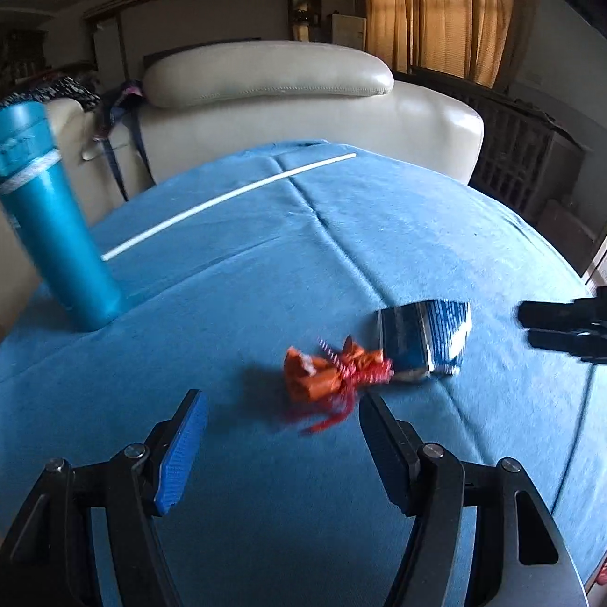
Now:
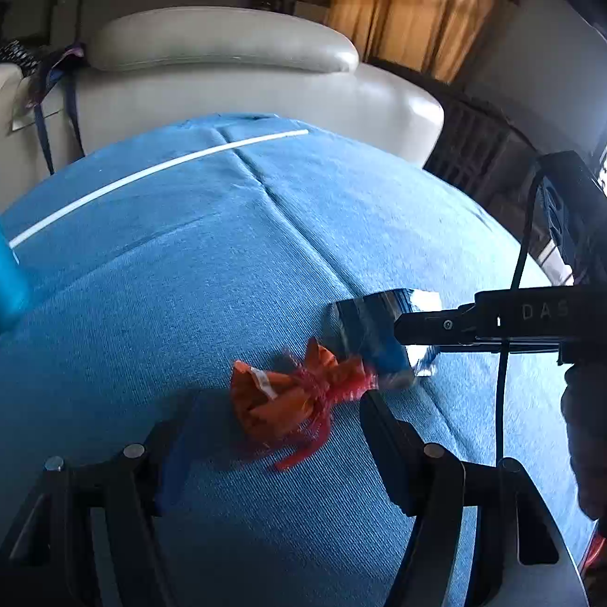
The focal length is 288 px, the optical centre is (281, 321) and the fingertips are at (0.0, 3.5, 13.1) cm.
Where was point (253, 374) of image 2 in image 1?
[300, 357]
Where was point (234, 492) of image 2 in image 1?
[272, 453]
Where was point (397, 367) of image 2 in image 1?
[416, 363]
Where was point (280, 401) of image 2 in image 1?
[318, 377]
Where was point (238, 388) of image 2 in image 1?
[288, 367]
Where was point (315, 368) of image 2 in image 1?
[347, 357]
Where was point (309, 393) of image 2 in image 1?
[340, 374]
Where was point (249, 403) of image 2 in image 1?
[296, 378]
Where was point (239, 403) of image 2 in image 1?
[289, 378]
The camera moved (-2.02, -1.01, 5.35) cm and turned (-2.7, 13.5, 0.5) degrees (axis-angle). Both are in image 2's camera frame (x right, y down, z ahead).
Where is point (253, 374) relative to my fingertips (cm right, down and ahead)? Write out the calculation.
Same point in image 1: (300, 357)
Lens distortion: small
Corrected for the turn = (300, 357) rotated by (2.7, -13.5, -0.5) degrees = (232, 344)
Disparity in y = 344 - 374 = -30 px
Pixels from centre = 344 - 321 = 23 px
Depth = (focal length * move down - pixels from centre * move ahead) / disparity = (288 * (-1.01) - 23 * 5.35) / (-30) = (-290.88 - 123.05) / (-30) = -413.93 / (-30) = 13.8 cm
Right of the camera = (x - centre x) * depth / focal length = (253 - 281) * 13.8 / 288 = -1.3 cm
Down from the camera = (y - centre y) * depth / focal length = (374 - 321) * 13.8 / 288 = 2.5 cm
Offset = (right, down, depth) - fingertips = (-1.3, 2.5, 13.8) - (0.0, 3.5, 13.1) = (-1.3, -1.0, 0.7) cm
Between the fingers? maybe
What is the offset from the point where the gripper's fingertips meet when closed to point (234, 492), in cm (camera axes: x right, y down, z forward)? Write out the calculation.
Same point in image 1: (272, 453)
Lens distortion: too large to triangulate
Depth by eye ~ 12.0 cm
Right of the camera ~ -2.3 cm
Down from the camera ~ 8.3 cm
Offset = (right, down, depth) - fingertips = (-2.3, 8.3, 12.0) - (0.0, 3.5, 13.1) = (-2.3, 4.8, -1.1) cm
Between the fingers? no
